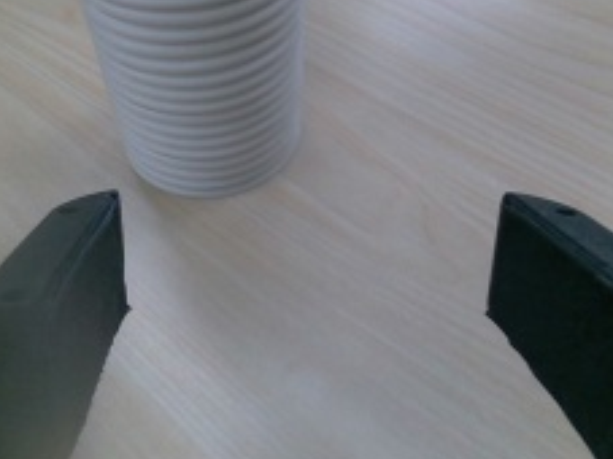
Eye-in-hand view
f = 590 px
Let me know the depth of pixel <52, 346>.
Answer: 0.069 m
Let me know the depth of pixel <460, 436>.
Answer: 0.171 m
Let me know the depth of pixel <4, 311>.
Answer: 0.065 m
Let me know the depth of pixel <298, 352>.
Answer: 0.184 m
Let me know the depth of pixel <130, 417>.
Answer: 0.170 m
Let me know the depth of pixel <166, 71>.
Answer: 0.173 m
